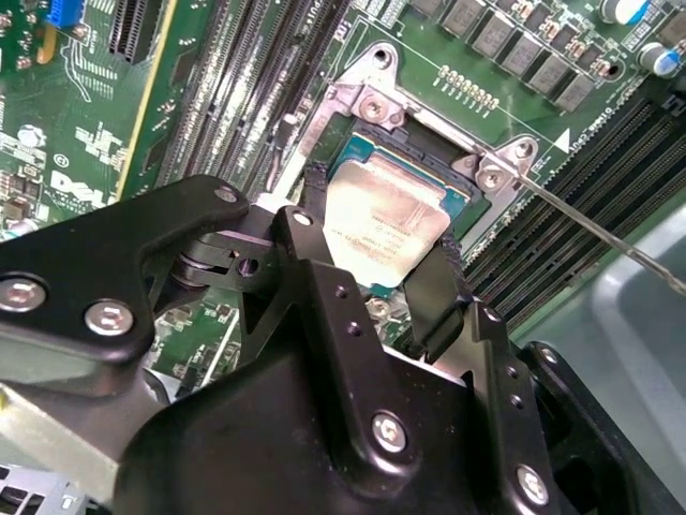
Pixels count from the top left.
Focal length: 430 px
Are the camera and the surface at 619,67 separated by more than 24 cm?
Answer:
Nope.
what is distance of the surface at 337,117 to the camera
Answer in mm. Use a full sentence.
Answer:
The distance between the lens and the surface at 337,117 is 138 mm.
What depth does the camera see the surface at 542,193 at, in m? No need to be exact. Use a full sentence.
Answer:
The range from the camera to the surface at 542,193 is 0.13 m.
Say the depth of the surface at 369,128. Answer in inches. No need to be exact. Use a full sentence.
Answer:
The surface at 369,128 has a depth from the camera of 5 in.
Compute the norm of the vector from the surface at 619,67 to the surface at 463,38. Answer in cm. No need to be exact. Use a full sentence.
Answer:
As the crow flies, the surface at 619,67 to the surface at 463,38 is 5 cm.
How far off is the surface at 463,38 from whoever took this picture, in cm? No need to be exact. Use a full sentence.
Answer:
The surface at 463,38 is at a depth of 12 cm.
